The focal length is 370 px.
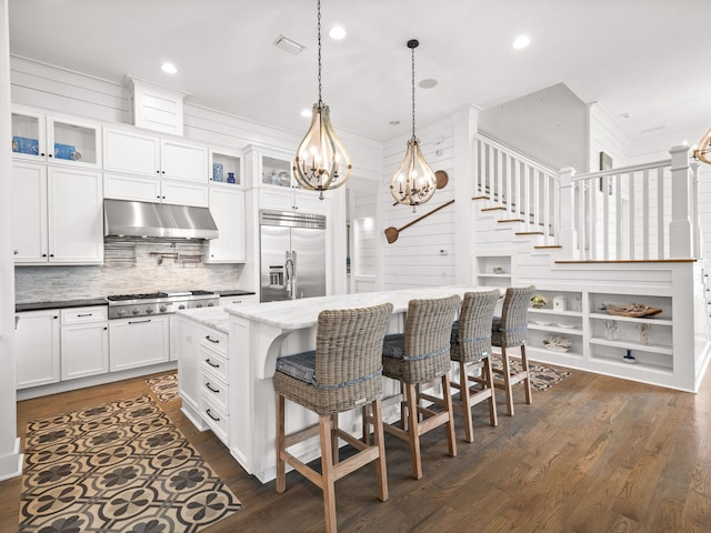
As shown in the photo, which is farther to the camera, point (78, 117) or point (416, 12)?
point (78, 117)

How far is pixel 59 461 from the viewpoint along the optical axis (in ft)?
7.64

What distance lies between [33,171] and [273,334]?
3.48m

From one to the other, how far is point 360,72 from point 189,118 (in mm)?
2416

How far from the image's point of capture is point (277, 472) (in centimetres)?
201

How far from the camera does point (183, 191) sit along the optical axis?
15.1 feet

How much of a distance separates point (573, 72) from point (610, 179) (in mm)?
3218

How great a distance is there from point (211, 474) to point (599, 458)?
2.42 meters

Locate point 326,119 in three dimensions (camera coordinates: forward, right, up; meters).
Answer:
(2.77, -0.22, 1.11)

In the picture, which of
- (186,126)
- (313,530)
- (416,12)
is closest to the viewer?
(313,530)

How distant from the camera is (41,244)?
369 centimetres

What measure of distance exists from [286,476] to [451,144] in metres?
4.97

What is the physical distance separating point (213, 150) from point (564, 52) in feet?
14.1

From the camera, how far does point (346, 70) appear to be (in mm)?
4223

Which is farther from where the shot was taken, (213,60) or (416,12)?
(213,60)

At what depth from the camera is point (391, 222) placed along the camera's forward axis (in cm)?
661

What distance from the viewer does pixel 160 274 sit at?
15.5 ft

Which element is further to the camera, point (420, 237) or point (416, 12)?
point (420, 237)

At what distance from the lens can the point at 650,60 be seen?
172 inches

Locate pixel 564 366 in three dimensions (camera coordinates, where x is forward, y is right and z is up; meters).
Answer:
(4.29, 2.44, -1.17)

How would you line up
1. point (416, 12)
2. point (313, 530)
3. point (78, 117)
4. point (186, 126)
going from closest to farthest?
point (313, 530), point (416, 12), point (78, 117), point (186, 126)

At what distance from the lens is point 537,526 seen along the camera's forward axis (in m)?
1.75

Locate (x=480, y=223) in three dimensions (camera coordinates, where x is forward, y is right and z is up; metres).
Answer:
(5.26, 1.79, 0.61)
